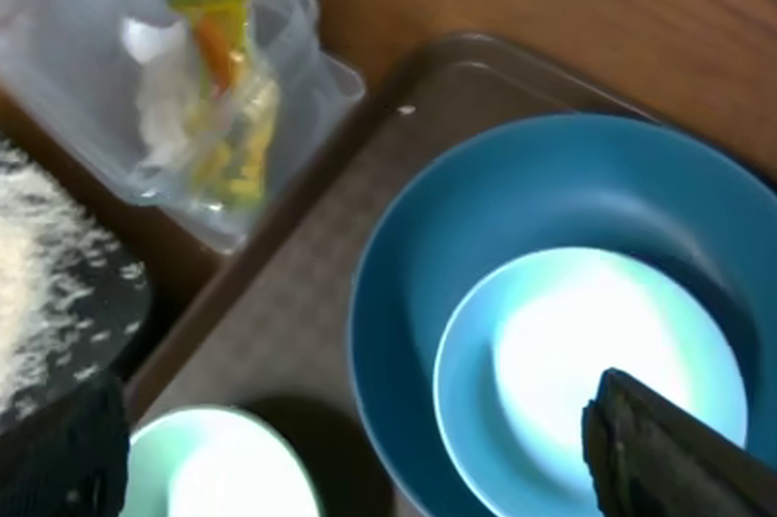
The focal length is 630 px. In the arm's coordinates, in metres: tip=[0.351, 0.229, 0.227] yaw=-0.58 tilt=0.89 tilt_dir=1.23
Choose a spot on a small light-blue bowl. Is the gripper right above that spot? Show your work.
Small light-blue bowl: pixel (574, 314)
Going straight down, the gripper lands at: (473, 460)
Gap right in the picture: about 0.050 m
Gap up in the picture: about 0.065 m
Picture right, in the arm's axes = (cos(yaw), sin(yaw)) = (cos(-0.58), sin(-0.58)) = (0.836, -0.548)
Picture up, in the arm's axes = (-sin(yaw), cos(yaw)) = (0.548, 0.836)
Move = gap right * picture right + gap up * picture up = 0.050 * (0.836, -0.548) + 0.065 * (0.548, 0.836) = (0.077, 0.027) m
New position = tip + move = (0.351, 0.229) + (0.077, 0.027) = (0.428, 0.256) m
Length of the move = sqrt(0.077^2 + 0.027^2) = 0.082 m
Lined up (within 0.02 m)? 0.082 >= 0.02, so no
